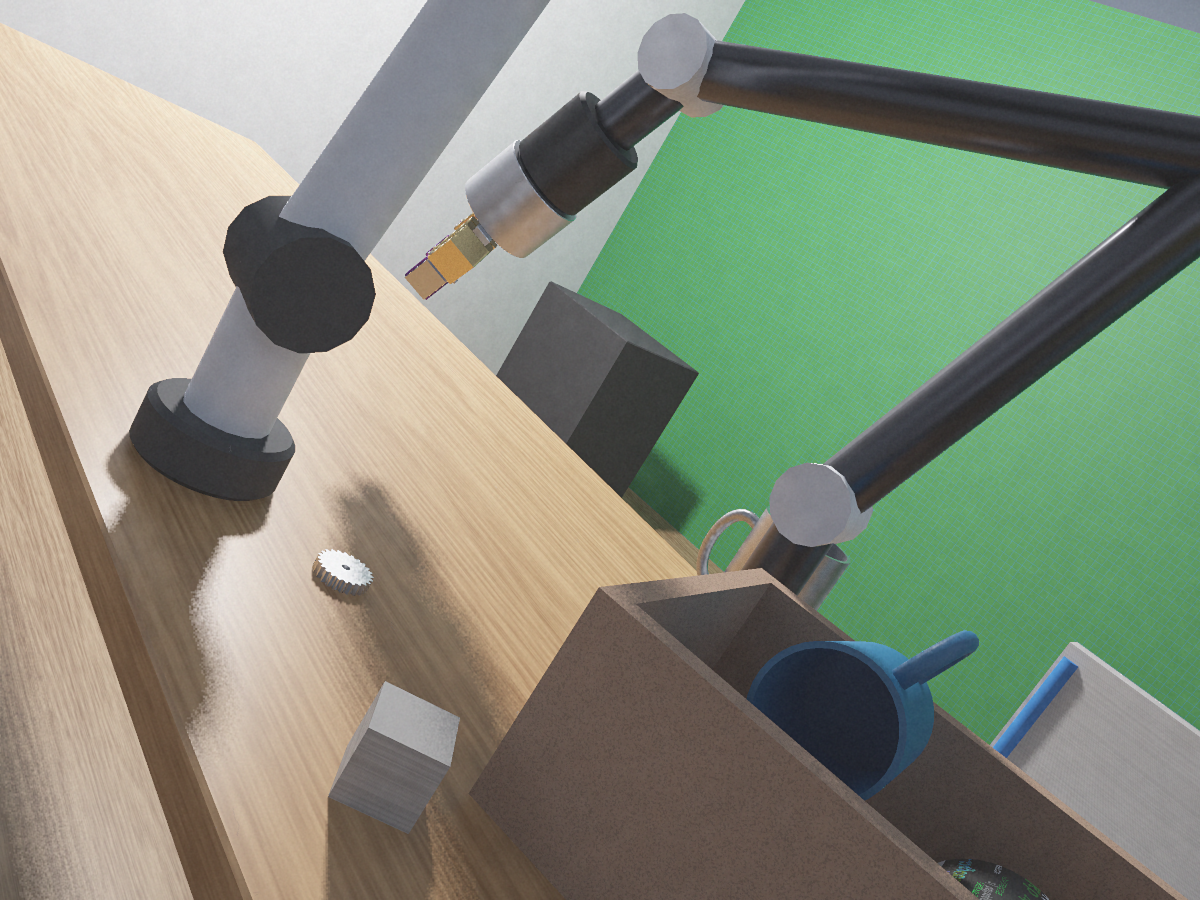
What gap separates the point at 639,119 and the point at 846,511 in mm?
319

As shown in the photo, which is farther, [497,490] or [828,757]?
[497,490]

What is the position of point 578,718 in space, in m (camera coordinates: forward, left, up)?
(0.436, 0.009, -0.118)

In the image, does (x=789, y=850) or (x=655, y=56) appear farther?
(x=655, y=56)

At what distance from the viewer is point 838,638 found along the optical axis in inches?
22.40

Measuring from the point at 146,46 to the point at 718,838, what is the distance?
3347 millimetres

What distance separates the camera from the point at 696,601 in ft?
1.655

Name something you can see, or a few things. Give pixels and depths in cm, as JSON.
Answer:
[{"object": "block", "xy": [396, 758], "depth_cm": 40.7}, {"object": "mug", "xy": [857, 703], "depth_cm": 52.1}]

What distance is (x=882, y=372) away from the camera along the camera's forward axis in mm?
3811

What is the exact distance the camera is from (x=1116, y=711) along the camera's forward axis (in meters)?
1.639

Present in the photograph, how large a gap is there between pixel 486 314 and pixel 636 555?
3.764 meters

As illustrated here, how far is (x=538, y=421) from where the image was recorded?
44.76 inches

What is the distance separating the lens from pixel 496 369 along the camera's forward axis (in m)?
4.788

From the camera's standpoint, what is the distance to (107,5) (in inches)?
116.09

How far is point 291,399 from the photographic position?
2.573 feet

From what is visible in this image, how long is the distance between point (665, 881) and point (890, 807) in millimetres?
192

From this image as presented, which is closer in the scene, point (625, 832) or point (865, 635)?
point (625, 832)

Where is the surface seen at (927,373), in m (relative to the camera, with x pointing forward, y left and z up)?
(3.701, -1.217, 0.284)
